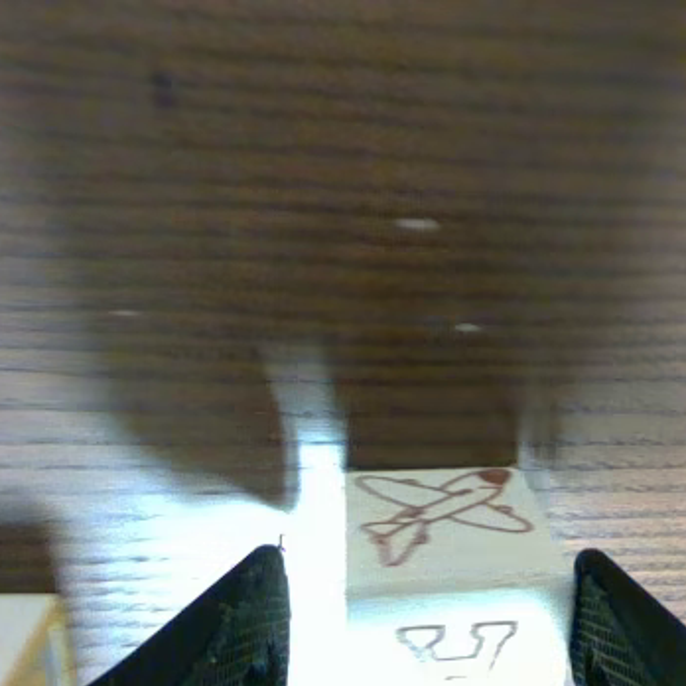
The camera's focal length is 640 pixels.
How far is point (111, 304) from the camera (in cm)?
9.2
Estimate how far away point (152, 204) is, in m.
0.09
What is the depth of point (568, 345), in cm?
10.3
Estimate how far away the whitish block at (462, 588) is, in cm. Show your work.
Real size ≈ 2.9 cm
Edges: (347, 588), (570, 588)
Apparent size = 570 − 347 = 223 px
Depth = focal length × real size ÷ apparent size = 640 × 2.9 ÷ 223 = 8.3 cm
